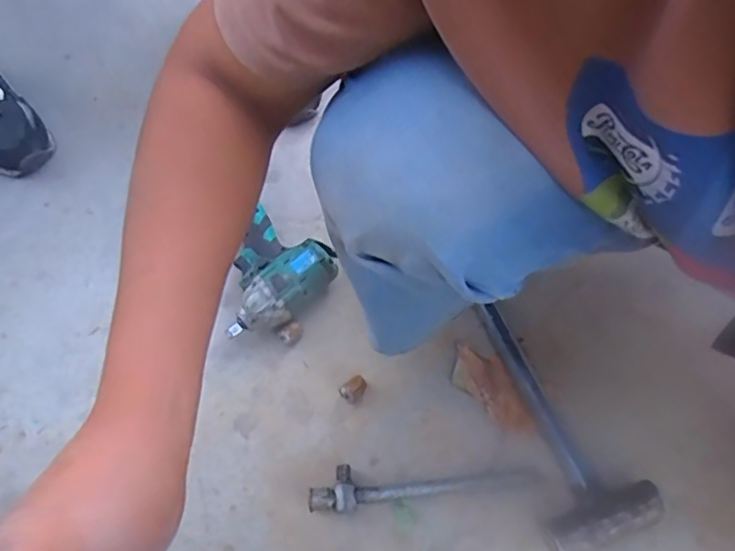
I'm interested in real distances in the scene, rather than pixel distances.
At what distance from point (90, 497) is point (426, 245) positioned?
199 millimetres

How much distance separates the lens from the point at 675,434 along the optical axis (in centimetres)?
59.4

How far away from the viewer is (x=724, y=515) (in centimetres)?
55.4

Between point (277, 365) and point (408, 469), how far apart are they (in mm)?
190

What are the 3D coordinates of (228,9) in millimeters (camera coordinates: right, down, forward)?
(-73, -140, 288)

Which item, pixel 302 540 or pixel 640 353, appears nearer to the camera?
pixel 302 540

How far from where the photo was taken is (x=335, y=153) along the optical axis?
0.286 metres

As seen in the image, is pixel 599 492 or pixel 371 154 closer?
pixel 371 154

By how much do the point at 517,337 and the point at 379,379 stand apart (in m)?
0.171

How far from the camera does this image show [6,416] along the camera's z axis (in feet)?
2.008

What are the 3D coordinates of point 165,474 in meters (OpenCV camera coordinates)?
(-0.098, 0.097, 0.265)

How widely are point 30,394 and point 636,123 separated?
2.175 feet

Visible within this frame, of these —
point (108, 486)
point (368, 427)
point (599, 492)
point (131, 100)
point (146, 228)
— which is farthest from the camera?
point (131, 100)

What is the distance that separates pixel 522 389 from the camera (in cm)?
60.3

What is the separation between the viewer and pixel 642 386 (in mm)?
631

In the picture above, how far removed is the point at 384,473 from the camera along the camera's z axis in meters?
0.578

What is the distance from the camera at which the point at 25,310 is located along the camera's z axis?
26.22 inches

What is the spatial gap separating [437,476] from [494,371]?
0.132m

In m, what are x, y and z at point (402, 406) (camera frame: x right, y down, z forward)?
(0.040, 0.147, 0.616)

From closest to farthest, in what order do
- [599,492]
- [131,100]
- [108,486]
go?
[108,486] → [599,492] → [131,100]

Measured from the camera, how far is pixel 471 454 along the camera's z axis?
579 mm

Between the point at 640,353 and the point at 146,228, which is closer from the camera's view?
the point at 146,228

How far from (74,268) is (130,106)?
0.290m
